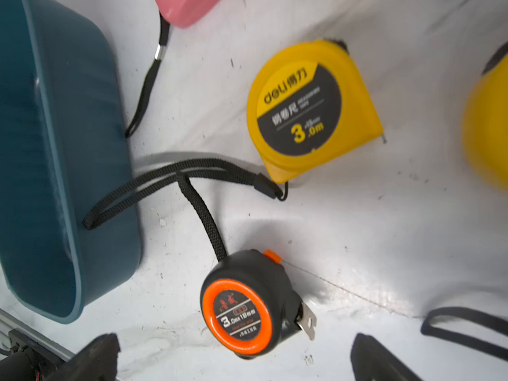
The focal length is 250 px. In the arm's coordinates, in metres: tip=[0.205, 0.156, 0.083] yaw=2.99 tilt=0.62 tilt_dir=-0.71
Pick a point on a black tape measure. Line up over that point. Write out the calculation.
Black tape measure: pixel (255, 311)
Where the gripper would land: (273, 305)
Offset right in the picture ≈ -0.008 m
Offset up in the picture ≈ -0.004 m
Picture right, in the arm's axes = (cos(yaw), sin(yaw)) = (cos(2.99), sin(2.99)) = (-0.989, 0.151)
Picture up, in the arm's axes = (-sin(yaw), cos(yaw)) = (-0.151, -0.989)
Move = offset right * picture right + offset up * picture up = -0.008 * (-0.989, 0.151) + (-0.004) * (-0.151, -0.989) = (0.009, 0.003) m
New position = tip + move = (0.205, 0.156) + (0.009, 0.003) = (0.214, 0.159) m
Length of the move = sqrt(0.009^2 + 0.003^2) = 0.009 m
Lined up already (within 0.02 m)? 0.009 < 0.02, so yes
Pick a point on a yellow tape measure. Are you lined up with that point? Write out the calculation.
Yellow tape measure: pixel (311, 114)
Where the gripper would land: (273, 305)
Offset right in the picture ≈ 0.013 m
Offset up in the picture ≈ 0.087 m
Picture right, in the arm's axes = (cos(yaw), sin(yaw)) = (cos(2.99), sin(2.99)) = (-0.989, 0.151)
Picture up, in the arm's axes = (-sin(yaw), cos(yaw)) = (-0.151, -0.989)
Move = offset right * picture right + offset up * picture up = 0.013 * (-0.989, 0.151) + 0.087 * (-0.151, -0.989) = (-0.026, -0.084) m
New position = tip + move = (0.205, 0.156) + (-0.026, -0.084) = (0.179, 0.072) m
Length of the move = sqrt((-0.026)^2 + (-0.084)^2) = 0.088 m
Lined up (within 0.02 m)? 0.088 >= 0.02, so no
